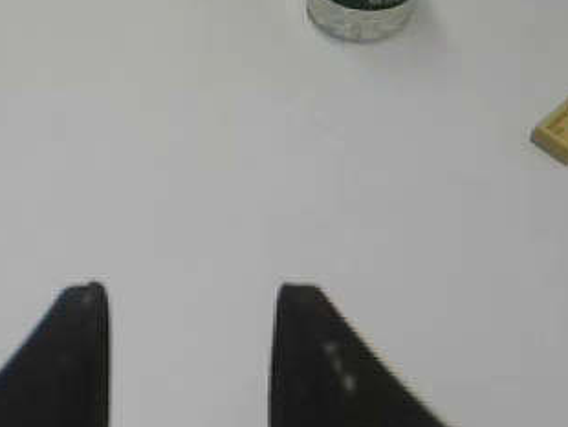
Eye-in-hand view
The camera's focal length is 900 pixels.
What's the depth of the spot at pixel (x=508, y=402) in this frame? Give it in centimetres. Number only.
38.4
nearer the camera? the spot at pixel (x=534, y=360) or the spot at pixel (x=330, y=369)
spot at pixel (x=330, y=369)
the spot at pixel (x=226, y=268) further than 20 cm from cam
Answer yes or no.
yes
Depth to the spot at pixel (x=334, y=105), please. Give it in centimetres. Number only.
46.8
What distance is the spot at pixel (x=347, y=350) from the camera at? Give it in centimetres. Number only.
10.1
